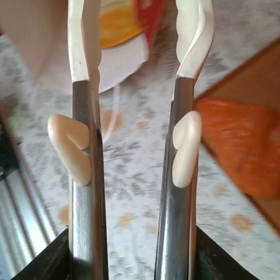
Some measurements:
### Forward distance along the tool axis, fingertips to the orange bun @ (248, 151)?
About 7.1 in

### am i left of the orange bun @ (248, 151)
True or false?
True

